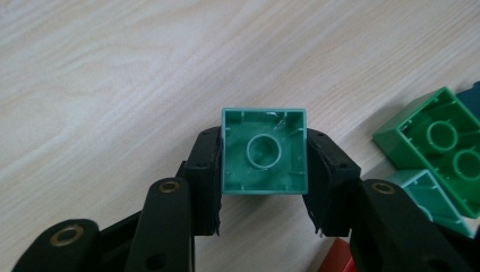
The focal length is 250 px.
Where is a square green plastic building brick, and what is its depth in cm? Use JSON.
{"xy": [279, 178], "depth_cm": 9.6}
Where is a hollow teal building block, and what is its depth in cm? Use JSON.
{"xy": [417, 181], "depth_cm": 10.9}
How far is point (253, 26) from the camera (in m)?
0.14
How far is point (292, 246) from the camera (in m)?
0.12
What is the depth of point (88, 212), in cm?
12.1
